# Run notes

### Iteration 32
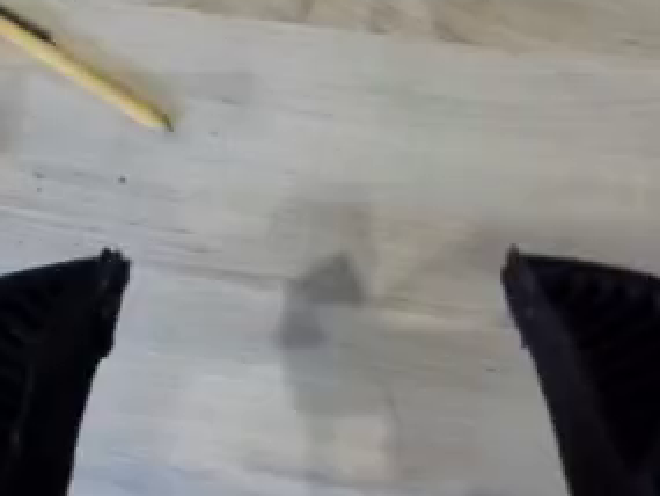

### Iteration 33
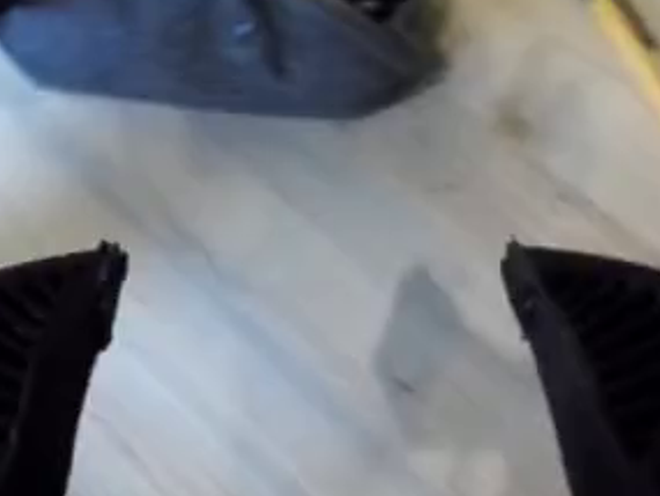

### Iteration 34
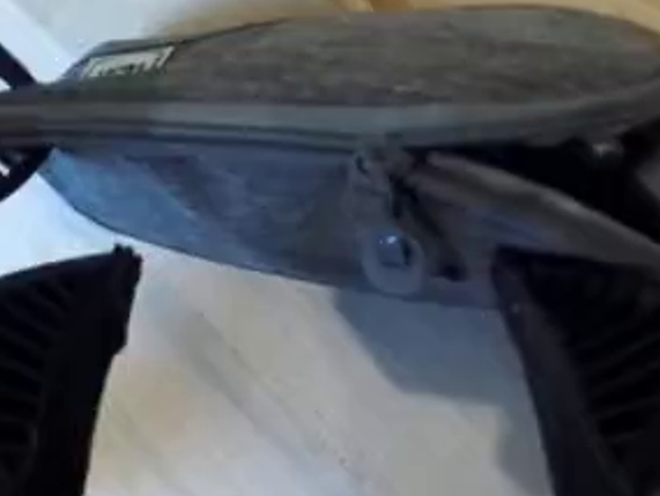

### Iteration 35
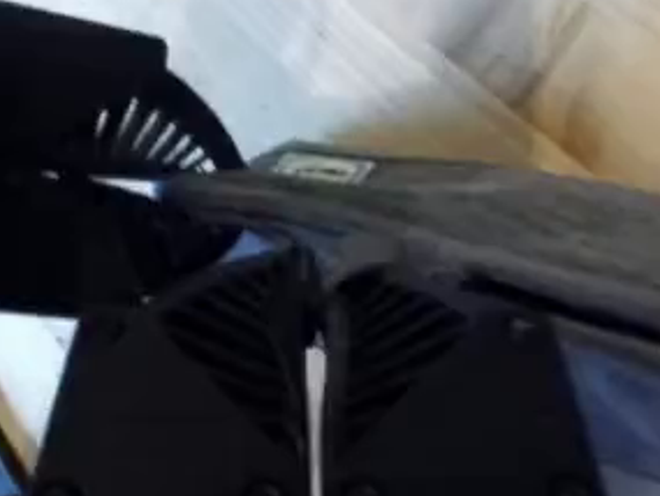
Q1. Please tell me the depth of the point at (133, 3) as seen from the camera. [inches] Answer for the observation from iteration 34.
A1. 13.1 inches


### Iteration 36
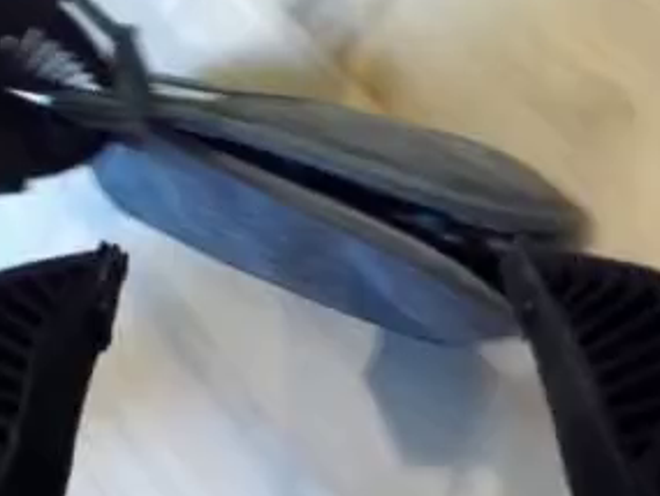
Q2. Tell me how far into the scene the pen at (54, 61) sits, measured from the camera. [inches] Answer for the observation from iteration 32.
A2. 17.1 inches

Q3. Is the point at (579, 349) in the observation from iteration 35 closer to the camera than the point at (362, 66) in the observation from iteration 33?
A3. Yes

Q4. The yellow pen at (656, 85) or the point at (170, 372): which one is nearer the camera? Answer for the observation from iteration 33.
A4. The yellow pen at (656, 85)

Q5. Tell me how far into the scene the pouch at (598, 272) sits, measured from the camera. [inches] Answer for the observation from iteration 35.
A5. 7.6 inches

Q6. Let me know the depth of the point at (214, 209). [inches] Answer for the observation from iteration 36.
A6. 13.7 inches

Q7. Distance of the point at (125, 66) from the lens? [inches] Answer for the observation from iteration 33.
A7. 15.5 inches

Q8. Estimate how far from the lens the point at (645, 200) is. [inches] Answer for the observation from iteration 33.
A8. 14.4 inches

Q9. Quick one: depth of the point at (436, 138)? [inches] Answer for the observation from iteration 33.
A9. 15.6 inches

